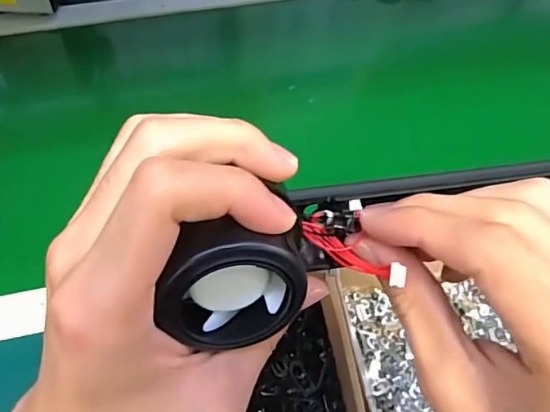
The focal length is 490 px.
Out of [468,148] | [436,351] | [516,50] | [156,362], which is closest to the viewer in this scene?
[156,362]

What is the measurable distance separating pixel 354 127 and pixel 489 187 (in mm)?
2574

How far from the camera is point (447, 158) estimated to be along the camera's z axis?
7.932ft

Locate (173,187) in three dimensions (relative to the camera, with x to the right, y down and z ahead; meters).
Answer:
(-0.026, -0.005, 0.122)

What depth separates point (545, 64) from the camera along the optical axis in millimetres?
1899

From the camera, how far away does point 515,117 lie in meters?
2.125

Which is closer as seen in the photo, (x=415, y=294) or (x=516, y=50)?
(x=415, y=294)

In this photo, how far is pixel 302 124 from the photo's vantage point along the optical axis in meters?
2.824

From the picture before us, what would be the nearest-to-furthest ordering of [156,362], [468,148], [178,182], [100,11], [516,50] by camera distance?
[178,182] → [156,362] → [100,11] → [516,50] → [468,148]

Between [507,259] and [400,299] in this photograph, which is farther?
[400,299]

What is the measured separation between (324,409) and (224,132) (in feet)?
0.956

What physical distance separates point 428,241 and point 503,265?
0.84 inches

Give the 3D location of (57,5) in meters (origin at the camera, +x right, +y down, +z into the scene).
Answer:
(-0.311, -0.288, 0.670)

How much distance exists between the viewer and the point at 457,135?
2.346 metres

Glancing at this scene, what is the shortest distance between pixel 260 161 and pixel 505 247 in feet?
0.239

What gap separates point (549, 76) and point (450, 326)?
2.056 meters

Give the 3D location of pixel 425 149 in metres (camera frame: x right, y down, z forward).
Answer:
(0.735, -0.281, 2.479)

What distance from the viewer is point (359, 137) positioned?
2.698 m

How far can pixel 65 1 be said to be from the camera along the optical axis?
71.6cm

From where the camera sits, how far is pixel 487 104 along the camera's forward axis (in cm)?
218.8

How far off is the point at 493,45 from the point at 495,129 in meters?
0.369

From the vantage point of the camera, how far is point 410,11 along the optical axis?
2199mm

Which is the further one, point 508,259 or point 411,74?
point 411,74
